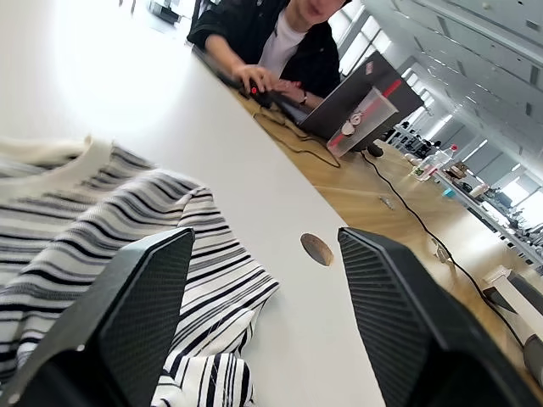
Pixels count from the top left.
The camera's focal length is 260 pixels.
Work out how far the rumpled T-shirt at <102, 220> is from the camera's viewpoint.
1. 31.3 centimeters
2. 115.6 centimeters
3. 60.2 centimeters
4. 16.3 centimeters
4
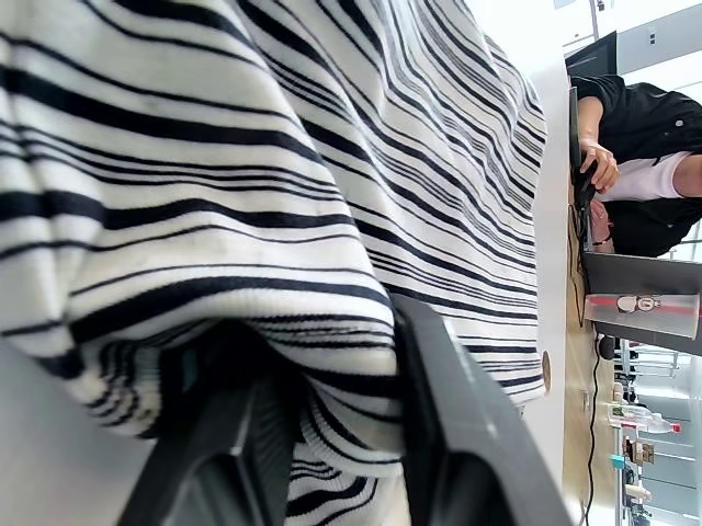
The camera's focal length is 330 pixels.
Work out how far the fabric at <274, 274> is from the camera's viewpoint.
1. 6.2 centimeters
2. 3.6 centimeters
1
